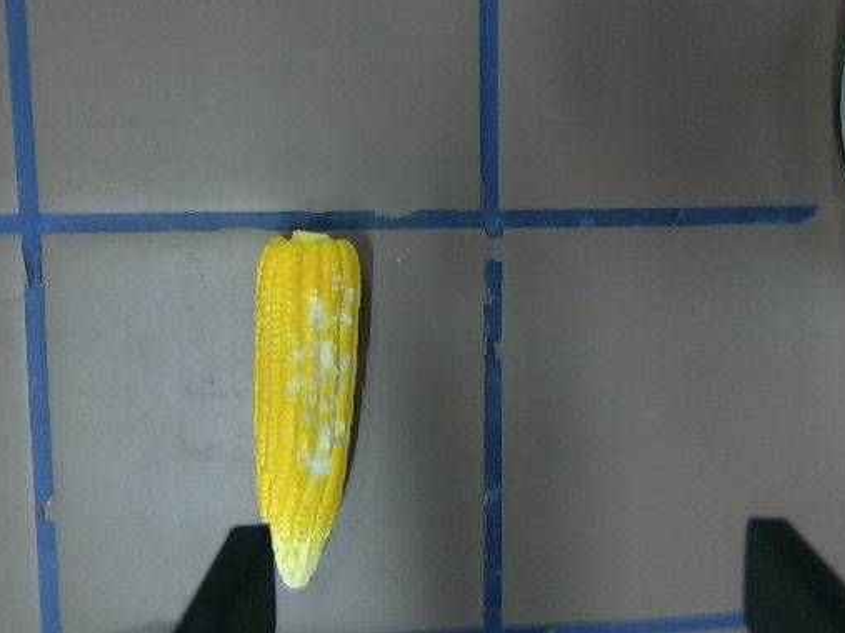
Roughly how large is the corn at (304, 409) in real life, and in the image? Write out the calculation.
True size ~ 18.7 cm
Edge pixels: (300, 585), (309, 234)
Size in pixels = sqrt((309 - 300)**2 + (585 - 234)**2) = 351 px
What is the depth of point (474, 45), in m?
0.408
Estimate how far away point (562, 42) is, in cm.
41.2
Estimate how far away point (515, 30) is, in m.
0.409
